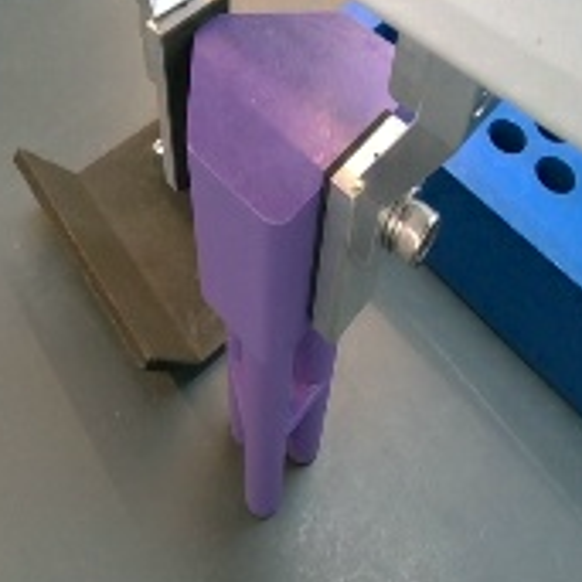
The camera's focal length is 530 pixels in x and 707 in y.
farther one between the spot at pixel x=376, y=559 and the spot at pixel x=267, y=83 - The spot at pixel x=376, y=559.
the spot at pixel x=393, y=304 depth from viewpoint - 28 centimeters.
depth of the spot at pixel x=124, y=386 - 25 centimeters.
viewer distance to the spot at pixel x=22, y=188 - 30 centimeters.
